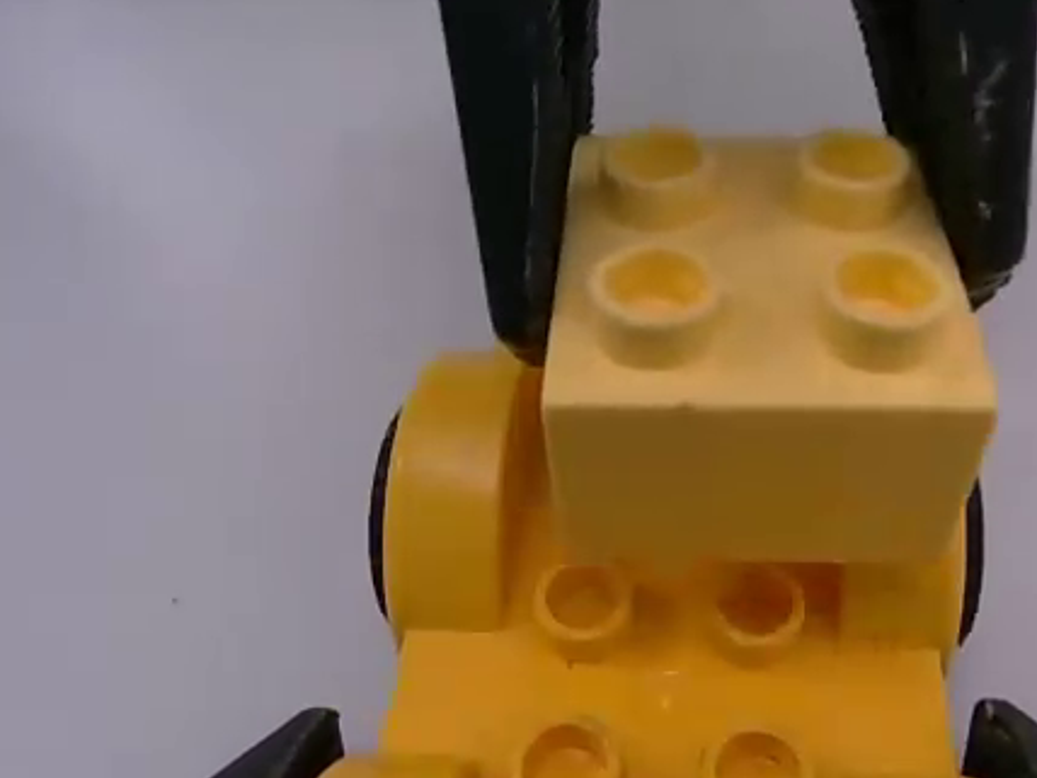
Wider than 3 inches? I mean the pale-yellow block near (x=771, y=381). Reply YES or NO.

NO.

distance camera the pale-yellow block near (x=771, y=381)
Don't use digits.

Three inches.

